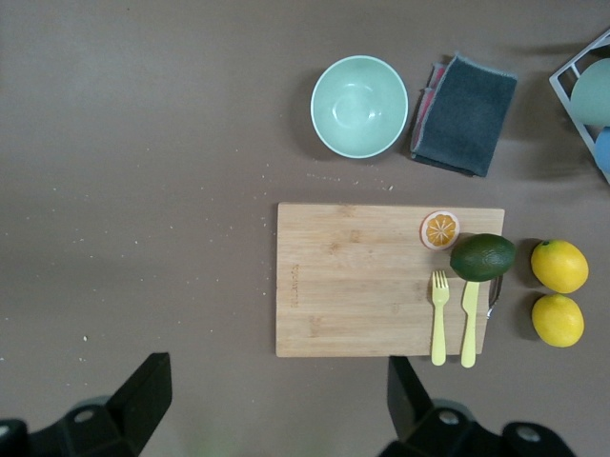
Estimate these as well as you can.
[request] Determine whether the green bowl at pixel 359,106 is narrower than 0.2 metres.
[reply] yes
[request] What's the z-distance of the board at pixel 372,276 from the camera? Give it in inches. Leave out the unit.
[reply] 21.4
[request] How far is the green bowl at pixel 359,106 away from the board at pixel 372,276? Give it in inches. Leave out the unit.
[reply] 9.5
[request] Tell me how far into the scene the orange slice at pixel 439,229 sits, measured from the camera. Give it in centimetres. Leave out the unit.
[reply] 52.8
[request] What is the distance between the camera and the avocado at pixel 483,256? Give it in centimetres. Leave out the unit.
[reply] 48.4
